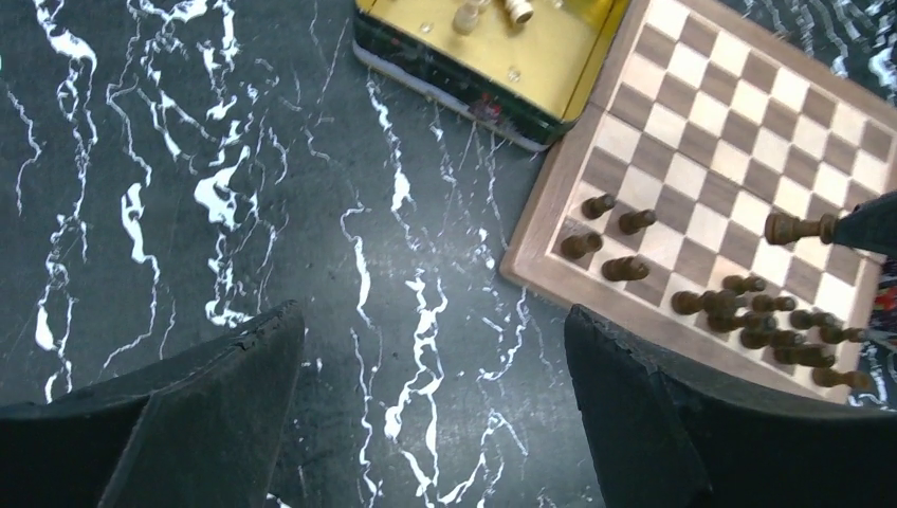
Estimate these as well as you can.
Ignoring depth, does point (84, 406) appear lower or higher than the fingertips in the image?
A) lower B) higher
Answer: A
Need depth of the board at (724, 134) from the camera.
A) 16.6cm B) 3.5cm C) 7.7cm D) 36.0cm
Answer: D
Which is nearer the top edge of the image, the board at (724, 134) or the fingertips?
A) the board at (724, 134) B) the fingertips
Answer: A
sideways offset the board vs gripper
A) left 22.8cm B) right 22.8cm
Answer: B
